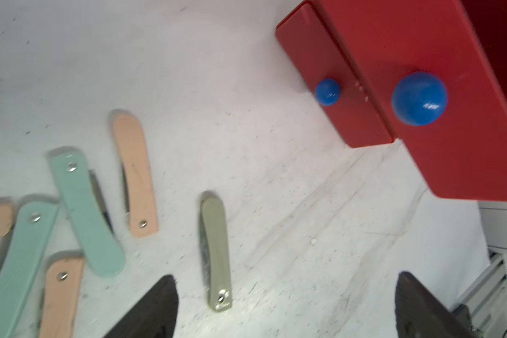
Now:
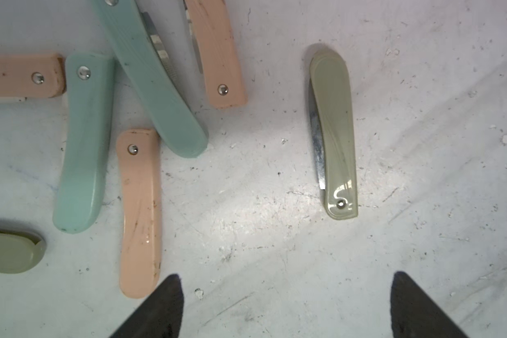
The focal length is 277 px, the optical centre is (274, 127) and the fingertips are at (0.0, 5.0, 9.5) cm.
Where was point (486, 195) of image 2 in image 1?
[308, 279]
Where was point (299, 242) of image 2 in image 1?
out of view
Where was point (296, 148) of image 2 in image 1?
[190, 261]
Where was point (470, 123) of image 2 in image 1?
[293, 234]
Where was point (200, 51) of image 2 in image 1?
[130, 198]
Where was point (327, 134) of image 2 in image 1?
[211, 248]
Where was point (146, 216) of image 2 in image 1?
[61, 337]
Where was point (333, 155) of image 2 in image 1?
[215, 263]
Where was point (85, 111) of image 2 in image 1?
[25, 248]
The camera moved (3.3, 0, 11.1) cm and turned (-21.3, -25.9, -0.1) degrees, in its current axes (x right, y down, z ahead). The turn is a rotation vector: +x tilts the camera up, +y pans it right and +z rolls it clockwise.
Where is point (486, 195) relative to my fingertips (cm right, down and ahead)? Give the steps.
Same point in image 1: (308, 279)
Lens distortion: small
Corrected for the turn = (308, 279) rotated by (21.3, 25.9, 0.1) degrees = (439, 176)
Parallax in x = 439 - 486 = -47 px
Pixels from centre = 439 - 274 = 165 px
Depth = (focal length · move right - pixels from centre · move ahead) / parallax = (277 · 3.3 - 165 · 11.1) / (-47) = (914.1 - 1831.5) / (-47) = -917.4 / (-47) = 19.5 cm
Right of the camera ≈ 14.9 cm
Down from the camera ≈ 4.5 cm
Offset = (right, down, depth) - fingertips = (14.9, 4.5, 19.5) - (0.0, 5.0, 9.5) = (14.9, -0.5, 10.0) cm
Is that point where the fingertips would close? no
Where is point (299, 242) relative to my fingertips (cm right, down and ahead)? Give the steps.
Same point in image 1: out of view, so can't triangulate
Depth by eye ≈ 18.5 cm
Right of the camera ≈ 1.7 cm
Down from the camera ≈ 7.2 cm
Offset = (right, down, depth) - fingertips = (1.7, 7.2, 18.5) - (0.0, 5.0, 9.5) = (1.7, 2.2, 9.0) cm
Is that point where the fingertips would close? no
